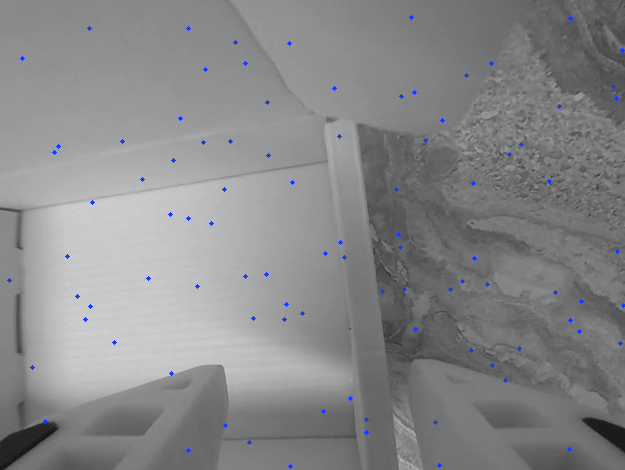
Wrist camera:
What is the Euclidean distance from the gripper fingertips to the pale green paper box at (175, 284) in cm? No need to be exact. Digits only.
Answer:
8
